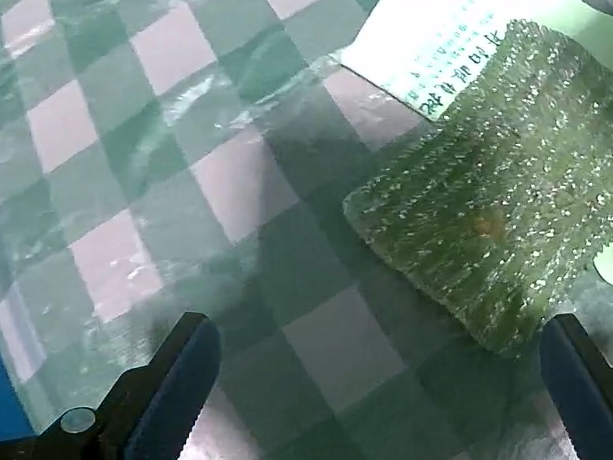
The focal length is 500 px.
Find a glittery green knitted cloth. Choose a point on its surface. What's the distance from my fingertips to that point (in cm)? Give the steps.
Where the fingertips would meet: at (376, 313), depth ~ 13.1 cm
Glittery green knitted cloth: at (540, 162), depth ~ 15.8 cm
Forward = object depth - fingertip depth = 15.8 - 13.1 = 2.7 cm
Right of the fingertips ~ 5.4 cm
Down from the fingertips ~ -4.2 cm
Straight-line distance = sqrt(forward**2 + right**2 + down**2) = sqrt(2.7**2 + 5.4**2 + (-4.2)**2) = 7.4 cm
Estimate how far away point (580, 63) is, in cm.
16.9
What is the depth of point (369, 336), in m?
0.161
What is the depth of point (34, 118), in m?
0.183
